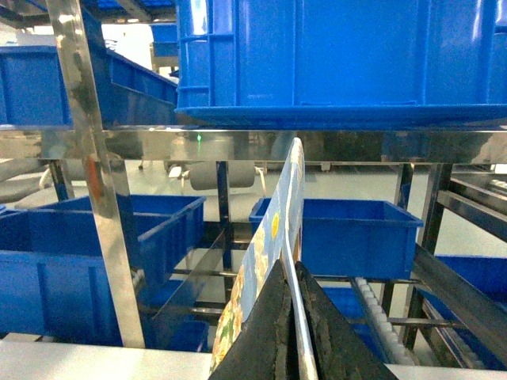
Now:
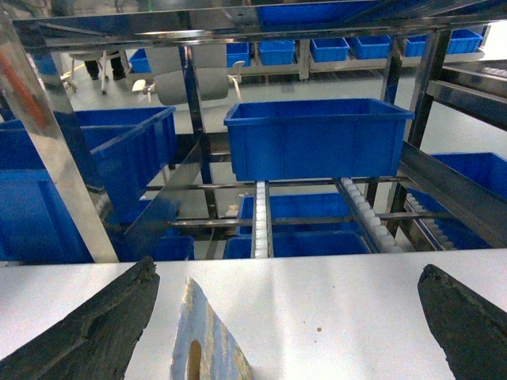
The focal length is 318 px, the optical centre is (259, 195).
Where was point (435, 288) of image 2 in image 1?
on the gripper
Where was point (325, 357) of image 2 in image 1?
out of view
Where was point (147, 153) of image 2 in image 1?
[178, 240]
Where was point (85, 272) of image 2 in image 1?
[113, 356]
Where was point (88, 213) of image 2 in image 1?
[128, 301]
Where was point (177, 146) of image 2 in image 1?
[203, 231]
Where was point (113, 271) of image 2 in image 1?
[139, 358]
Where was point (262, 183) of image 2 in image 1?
hidden
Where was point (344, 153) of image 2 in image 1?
[359, 254]
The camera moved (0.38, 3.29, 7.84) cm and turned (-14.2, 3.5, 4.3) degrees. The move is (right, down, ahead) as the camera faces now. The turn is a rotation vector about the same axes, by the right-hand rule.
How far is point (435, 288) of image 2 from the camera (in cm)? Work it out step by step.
Same point in image 1: it moves with the camera, so can't triangulate
Depth ~ 9.2 cm
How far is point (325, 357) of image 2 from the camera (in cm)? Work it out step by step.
Same point in image 1: out of view, so can't triangulate
Depth ~ 32.9 cm
